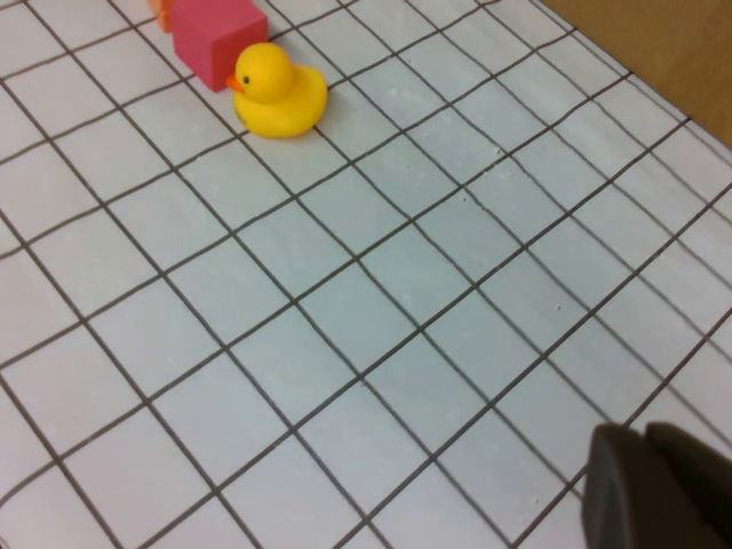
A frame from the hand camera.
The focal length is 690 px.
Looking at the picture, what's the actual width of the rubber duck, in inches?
1.9 inches.
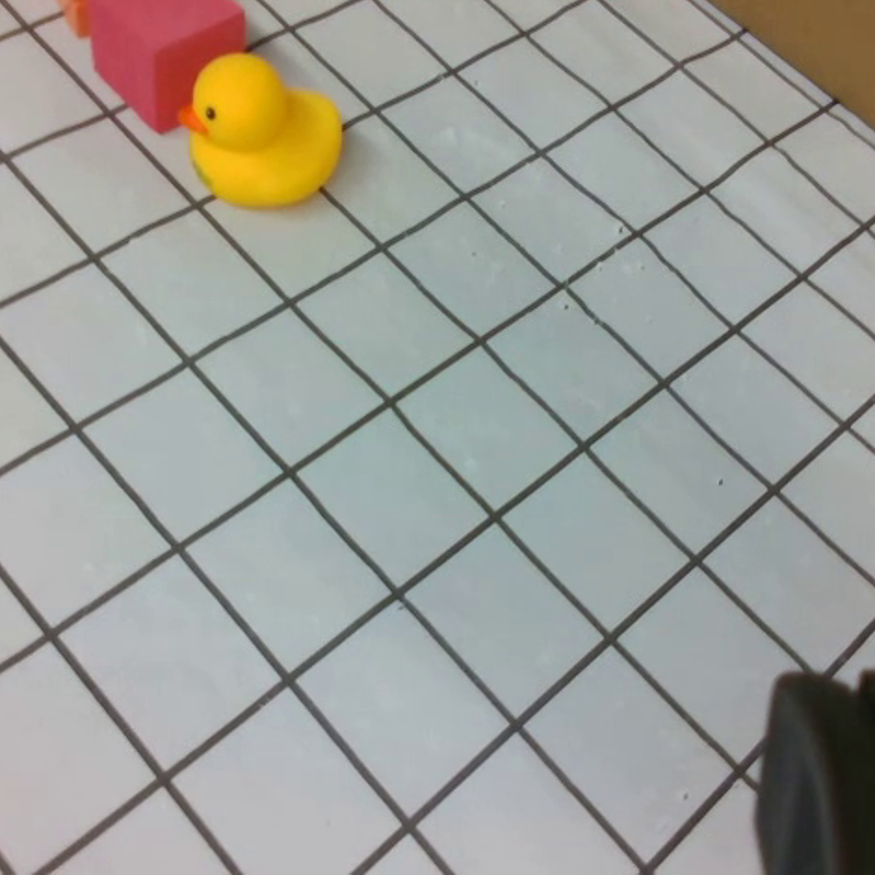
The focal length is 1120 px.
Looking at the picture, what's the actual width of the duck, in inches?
1.9 inches.
